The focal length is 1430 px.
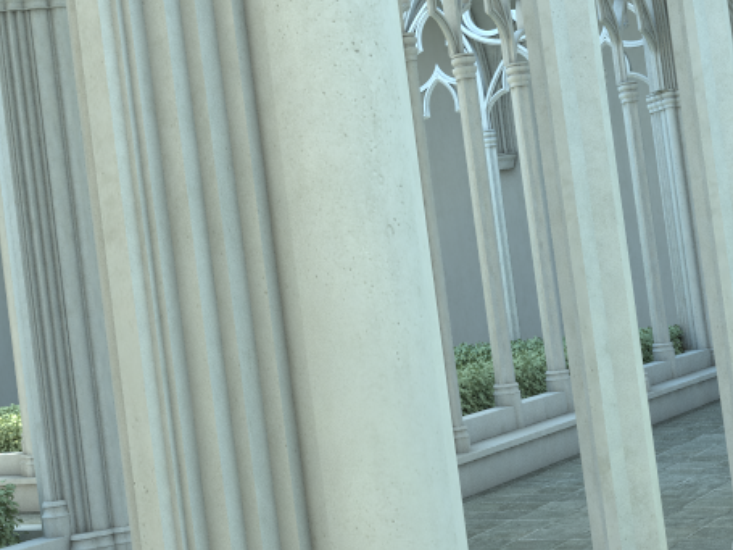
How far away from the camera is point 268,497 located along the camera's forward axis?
7.66 feet

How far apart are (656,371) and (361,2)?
1581cm

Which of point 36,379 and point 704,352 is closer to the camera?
point 36,379

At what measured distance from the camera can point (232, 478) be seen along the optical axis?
2307 mm

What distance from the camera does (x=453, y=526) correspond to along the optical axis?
2388 mm

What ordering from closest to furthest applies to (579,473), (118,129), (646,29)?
(118,129)
(579,473)
(646,29)

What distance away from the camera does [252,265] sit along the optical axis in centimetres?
235

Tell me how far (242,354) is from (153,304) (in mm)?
167

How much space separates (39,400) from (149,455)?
6518mm

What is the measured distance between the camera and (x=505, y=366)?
46.7ft

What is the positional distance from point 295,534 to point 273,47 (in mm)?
798

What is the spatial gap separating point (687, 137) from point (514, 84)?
10.3 metres

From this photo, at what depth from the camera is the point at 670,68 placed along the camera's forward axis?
19.6 m

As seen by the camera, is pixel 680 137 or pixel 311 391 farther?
pixel 680 137

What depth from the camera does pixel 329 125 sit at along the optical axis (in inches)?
91.7

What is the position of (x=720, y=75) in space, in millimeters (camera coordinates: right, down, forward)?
(1204, -685, 5072)

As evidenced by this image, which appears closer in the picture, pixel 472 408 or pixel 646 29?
pixel 472 408

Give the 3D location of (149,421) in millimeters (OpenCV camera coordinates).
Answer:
(-346, 234, 2257)

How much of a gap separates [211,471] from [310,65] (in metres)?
0.68

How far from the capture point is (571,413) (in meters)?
15.1

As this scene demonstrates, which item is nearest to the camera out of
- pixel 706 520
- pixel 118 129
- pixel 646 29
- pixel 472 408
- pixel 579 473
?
pixel 118 129

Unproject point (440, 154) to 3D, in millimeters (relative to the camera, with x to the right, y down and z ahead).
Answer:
(1346, -2232, 26732)

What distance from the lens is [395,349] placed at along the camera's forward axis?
234 cm
